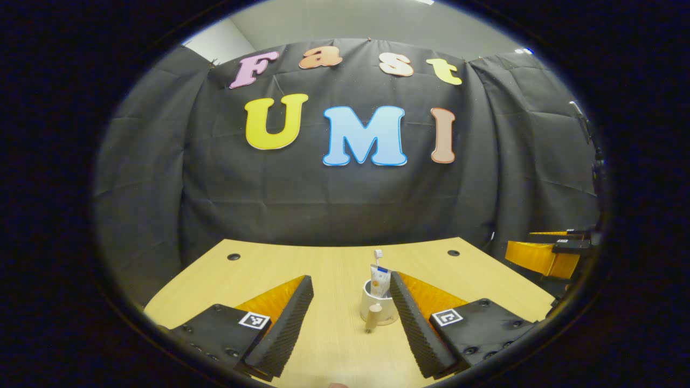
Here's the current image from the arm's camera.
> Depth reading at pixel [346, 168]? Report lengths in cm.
69.4
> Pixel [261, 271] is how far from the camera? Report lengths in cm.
47.9
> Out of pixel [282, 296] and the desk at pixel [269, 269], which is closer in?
pixel [282, 296]
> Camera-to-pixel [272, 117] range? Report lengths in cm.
62.2
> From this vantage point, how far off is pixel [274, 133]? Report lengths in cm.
63.3
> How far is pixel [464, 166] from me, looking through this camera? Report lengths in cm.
63.2
